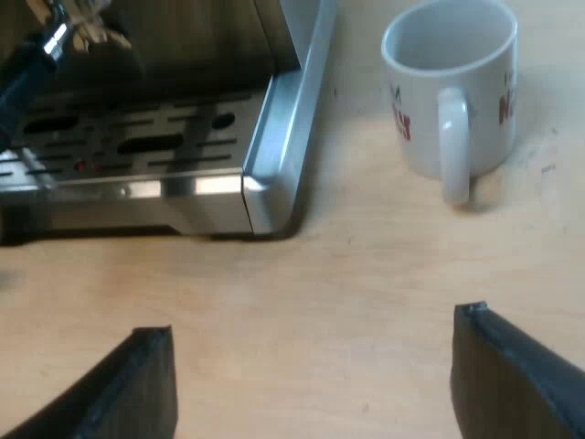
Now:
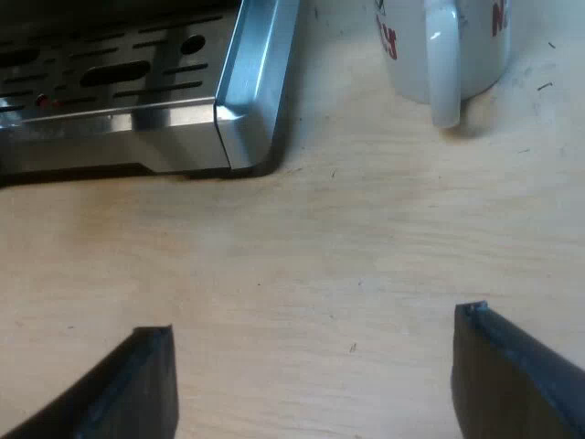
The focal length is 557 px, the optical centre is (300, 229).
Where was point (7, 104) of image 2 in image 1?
[46, 167]
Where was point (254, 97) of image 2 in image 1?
[278, 170]
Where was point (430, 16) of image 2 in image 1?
[442, 104]
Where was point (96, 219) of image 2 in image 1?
[122, 275]
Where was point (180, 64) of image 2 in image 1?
[211, 138]
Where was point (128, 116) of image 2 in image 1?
[159, 183]
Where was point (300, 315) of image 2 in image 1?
[315, 375]
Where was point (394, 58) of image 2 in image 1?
[408, 139]
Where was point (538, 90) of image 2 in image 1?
[542, 172]
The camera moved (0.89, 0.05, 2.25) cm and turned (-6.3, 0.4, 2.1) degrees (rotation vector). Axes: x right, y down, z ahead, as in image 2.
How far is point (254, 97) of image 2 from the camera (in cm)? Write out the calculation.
Match in image 1: (278, 170)
Lens distortion: small
Corrected for the turn = (278, 170) rotated by (6.3, -0.4, -2.1) degrees = (270, 108)
Shift in x = 270 - 254 = 16 px
Pixels from centre = 270 - 300 = -30 px
Depth = (focal length · move right - pixels from centre · move ahead) / shift = (557 · 0.89 - (-30) · 2.25) / 16 = (495.73 - (-67.5)) / 16 = 563.23 / 16 = 35.2 cm
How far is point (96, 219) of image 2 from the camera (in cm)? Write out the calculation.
Match in image 1: (122, 275)
Lens distortion: small
Corrected for the turn = (122, 275) rotated by (6.3, -0.4, -2.1) degrees = (119, 220)
Shift in x = 119 - 96 = 23 px
Pixels from centre = 119 - 300 = -181 px
Depth = (focal length · move right - pixels from centre · move ahead) / shift = (557 · 0.89 - (-181) · 2.25) / 23 = (495.73 - (-407.25)) / 23 = 902.98 / 23 = 39.3 cm
